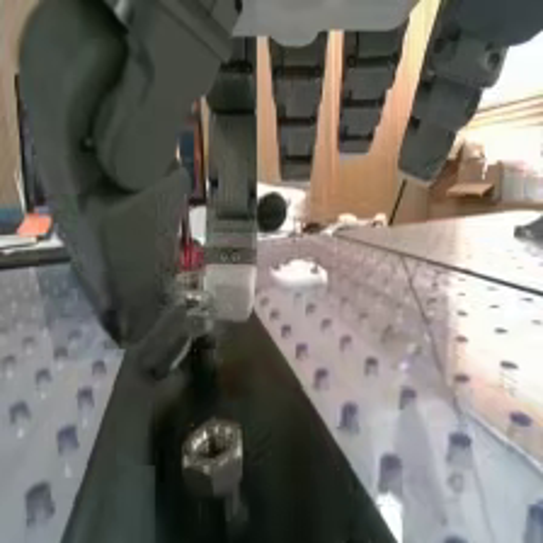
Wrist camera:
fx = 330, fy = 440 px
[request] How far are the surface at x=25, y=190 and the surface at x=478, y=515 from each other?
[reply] 123.6 cm
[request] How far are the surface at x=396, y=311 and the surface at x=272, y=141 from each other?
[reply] 258.7 cm
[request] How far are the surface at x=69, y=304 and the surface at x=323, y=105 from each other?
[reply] 281.0 cm
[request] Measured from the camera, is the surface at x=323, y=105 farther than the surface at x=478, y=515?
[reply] Yes
